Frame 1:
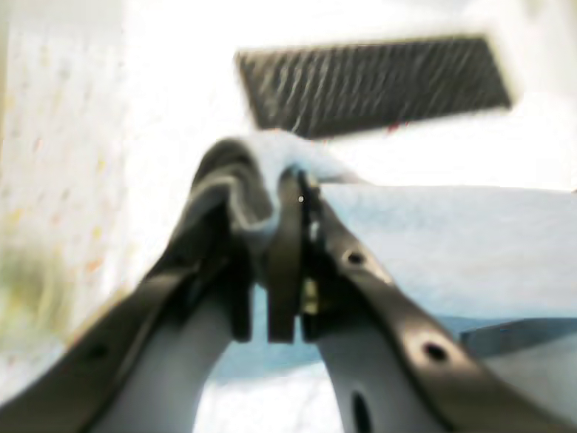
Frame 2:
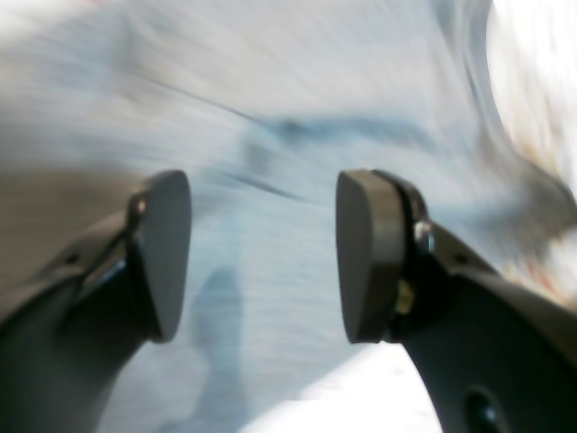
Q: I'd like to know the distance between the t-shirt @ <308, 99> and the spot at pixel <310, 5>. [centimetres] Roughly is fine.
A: 4 cm
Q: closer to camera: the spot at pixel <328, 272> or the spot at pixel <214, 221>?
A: the spot at pixel <214, 221>
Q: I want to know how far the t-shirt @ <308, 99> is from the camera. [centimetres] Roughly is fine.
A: 18 cm
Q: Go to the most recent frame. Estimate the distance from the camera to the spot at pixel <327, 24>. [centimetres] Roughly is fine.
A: 19 cm
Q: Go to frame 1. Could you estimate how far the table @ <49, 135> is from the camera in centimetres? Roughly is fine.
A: 40 cm
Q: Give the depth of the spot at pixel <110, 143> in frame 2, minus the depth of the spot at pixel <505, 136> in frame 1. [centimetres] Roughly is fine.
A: -43 cm
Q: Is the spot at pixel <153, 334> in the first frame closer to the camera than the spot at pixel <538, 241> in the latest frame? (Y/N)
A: Y
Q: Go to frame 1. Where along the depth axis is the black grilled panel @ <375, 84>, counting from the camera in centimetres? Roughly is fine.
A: 55 cm
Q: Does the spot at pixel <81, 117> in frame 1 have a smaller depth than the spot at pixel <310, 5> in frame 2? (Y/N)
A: N
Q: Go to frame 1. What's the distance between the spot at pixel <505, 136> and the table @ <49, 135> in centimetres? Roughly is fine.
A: 58 cm
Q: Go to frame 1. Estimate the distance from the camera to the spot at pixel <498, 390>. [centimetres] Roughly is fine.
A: 6 cm
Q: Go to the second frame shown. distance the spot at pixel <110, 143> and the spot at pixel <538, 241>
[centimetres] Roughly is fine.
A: 25 cm
